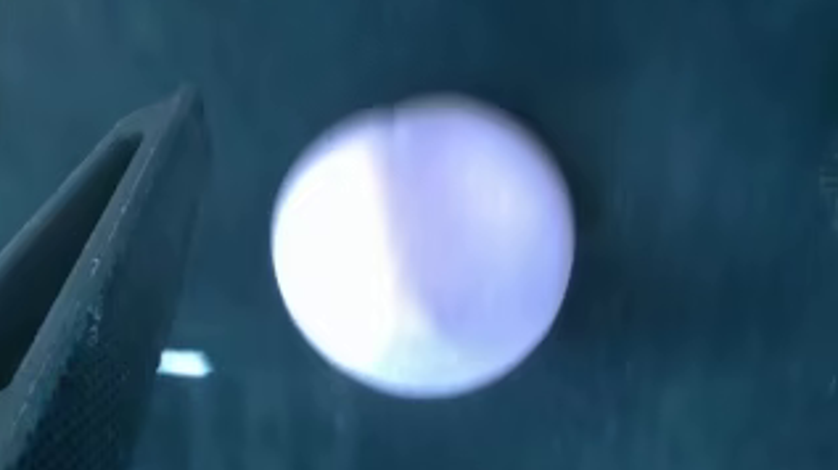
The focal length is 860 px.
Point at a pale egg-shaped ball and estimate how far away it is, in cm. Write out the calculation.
Location: (421, 246)
Edge pixels: (279, 286), (571, 212)
Apparent size = √((571 − 279)² + (286 − 212)²) = 301 px
Physical size ≈ 6.7 cm
Distance from the camera = focal length × physical size / apparent size = 860 × 6.7 / 301 = 19.1 cm
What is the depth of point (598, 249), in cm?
22.8
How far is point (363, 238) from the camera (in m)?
0.18
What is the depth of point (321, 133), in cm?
21.7
